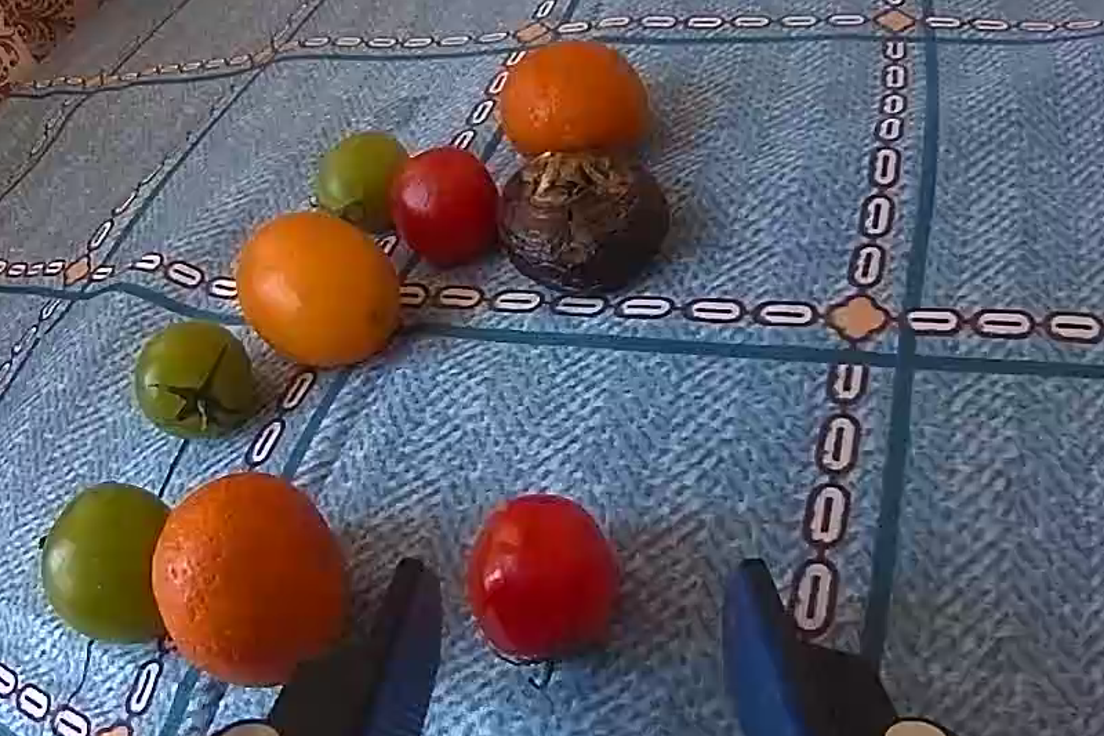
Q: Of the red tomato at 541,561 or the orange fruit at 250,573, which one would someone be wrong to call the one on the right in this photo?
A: The orange fruit
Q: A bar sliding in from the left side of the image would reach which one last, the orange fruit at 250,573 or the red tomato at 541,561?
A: The red tomato
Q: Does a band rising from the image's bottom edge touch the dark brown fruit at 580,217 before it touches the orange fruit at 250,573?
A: No
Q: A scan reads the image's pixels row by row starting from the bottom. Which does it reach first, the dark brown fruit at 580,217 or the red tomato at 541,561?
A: The red tomato
